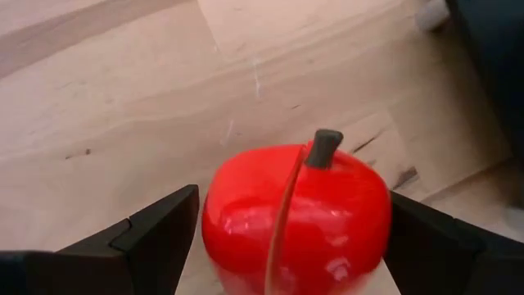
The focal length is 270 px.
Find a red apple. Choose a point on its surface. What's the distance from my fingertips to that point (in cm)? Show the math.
Where the fingertips would meet: pixel (285, 194), depth ≈ 10.9 cm
Red apple: pixel (296, 220), depth ≈ 7.0 cm
Ahead = object depth - fingertip depth = 7.0 - 10.9 = -3.9 cm
Right of the fingertips ≈ -0.1 cm
Down from the fingertips ≈ 0.0 cm
Straight-line distance = sqrt(ahead^2 + right^2 + down^2) = sqrt((-3.9)^2 + (-0.1)^2 + 0.0^2) = 3.9 cm
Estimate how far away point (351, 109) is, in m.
0.120
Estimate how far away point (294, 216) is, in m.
0.070
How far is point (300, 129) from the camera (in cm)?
11.9
